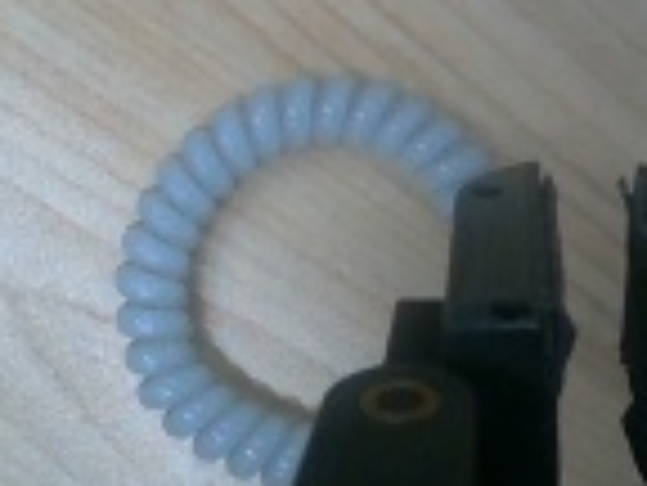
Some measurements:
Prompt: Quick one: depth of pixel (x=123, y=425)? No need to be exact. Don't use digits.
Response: Fourteen centimetres

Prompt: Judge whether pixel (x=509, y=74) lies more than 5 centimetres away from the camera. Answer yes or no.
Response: Yes

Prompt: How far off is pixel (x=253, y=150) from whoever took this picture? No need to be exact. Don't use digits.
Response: Thirteen centimetres

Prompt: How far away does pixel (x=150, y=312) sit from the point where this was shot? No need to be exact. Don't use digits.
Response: Thirteen centimetres

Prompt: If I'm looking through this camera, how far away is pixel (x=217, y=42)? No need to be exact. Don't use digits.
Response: Thirteen centimetres

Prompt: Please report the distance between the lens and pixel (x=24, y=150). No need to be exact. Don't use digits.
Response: Fourteen centimetres

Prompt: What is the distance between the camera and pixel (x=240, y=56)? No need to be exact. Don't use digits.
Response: Thirteen centimetres

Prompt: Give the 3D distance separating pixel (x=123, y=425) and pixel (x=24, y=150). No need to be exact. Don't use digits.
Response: Four centimetres

